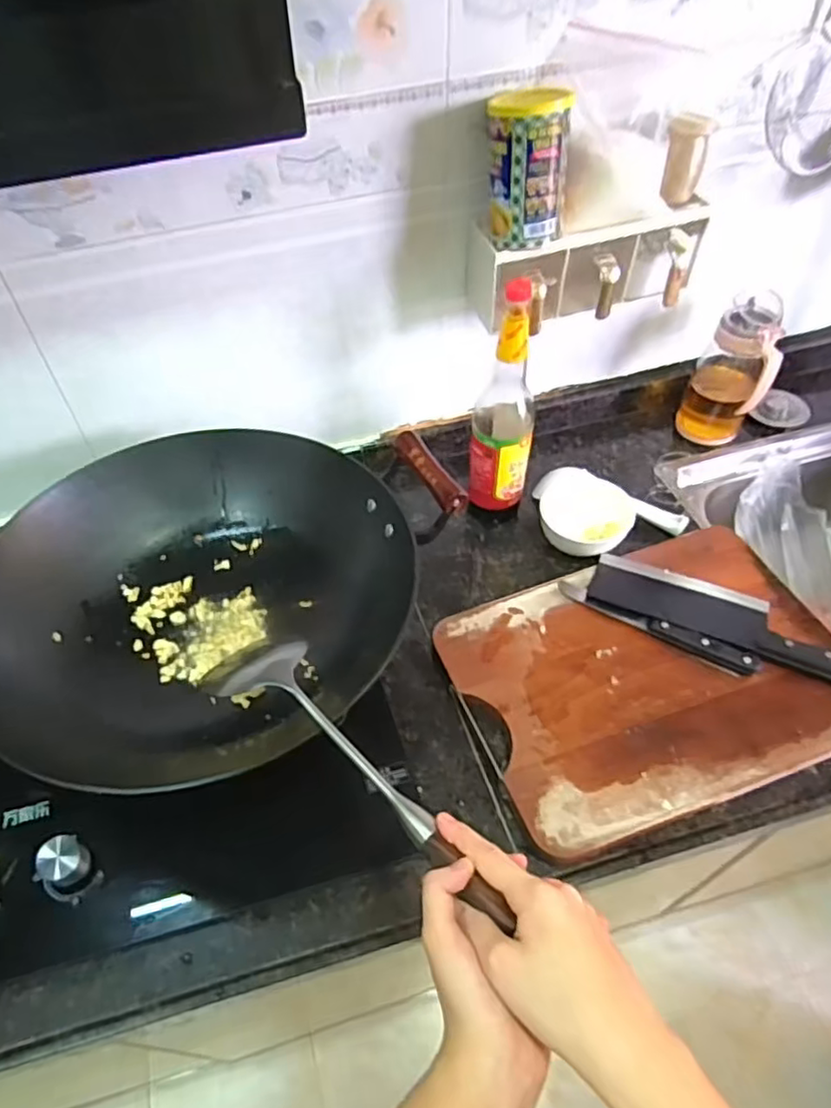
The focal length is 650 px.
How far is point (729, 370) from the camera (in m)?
0.819
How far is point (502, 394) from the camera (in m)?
0.705
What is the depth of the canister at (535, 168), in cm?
63.1
